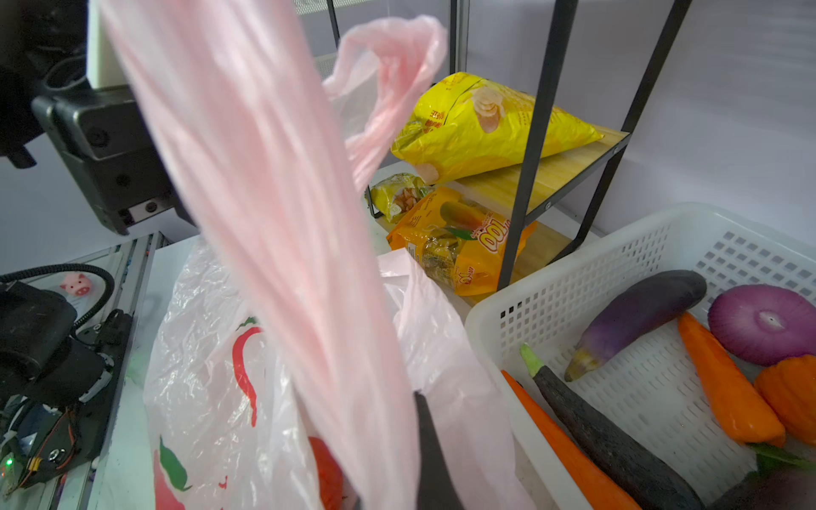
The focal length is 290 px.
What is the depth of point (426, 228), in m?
0.42
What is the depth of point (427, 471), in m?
0.06
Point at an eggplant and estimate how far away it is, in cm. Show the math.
Pixel: (661, 296)
Endpoints: (574, 353), (697, 273)
Apparent size = sqrt((697 - 574)^2 + (353 - 273)^2) = 147 px
Real size ≈ 17.4 cm
Distance = focal length * real size / apparent size = 290 * 17.4 / 147 = 34.3 cm
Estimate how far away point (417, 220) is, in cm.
44.0
